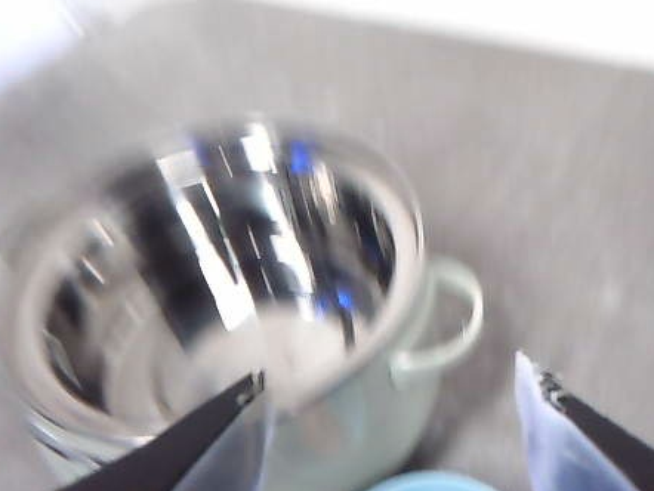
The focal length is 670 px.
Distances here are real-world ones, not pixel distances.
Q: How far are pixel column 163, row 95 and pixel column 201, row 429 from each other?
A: Approximately 745 millimeters.
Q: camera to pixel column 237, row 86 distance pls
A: Approximately 789 millimeters.
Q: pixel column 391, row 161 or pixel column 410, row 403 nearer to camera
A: Pixel column 410, row 403.
